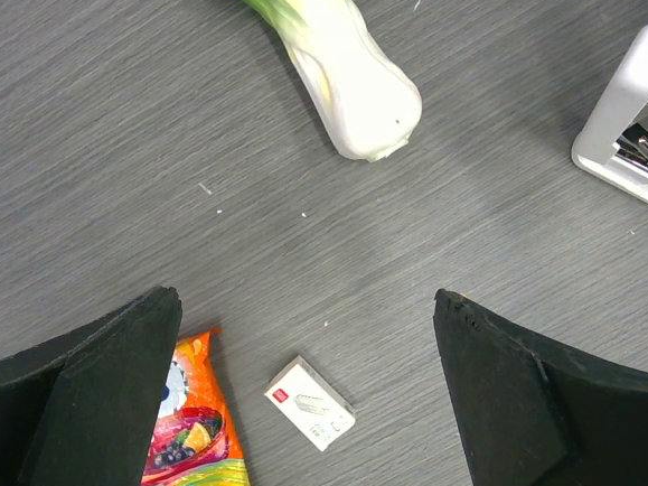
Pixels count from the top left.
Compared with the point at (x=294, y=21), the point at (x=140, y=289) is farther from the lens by 6.0 centimeters.
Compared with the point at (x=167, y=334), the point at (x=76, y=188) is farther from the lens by 15.5 centimeters.
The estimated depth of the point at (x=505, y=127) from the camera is 28.0 centimeters.
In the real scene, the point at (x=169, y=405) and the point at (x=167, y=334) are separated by 15.3 centimeters, point to point.
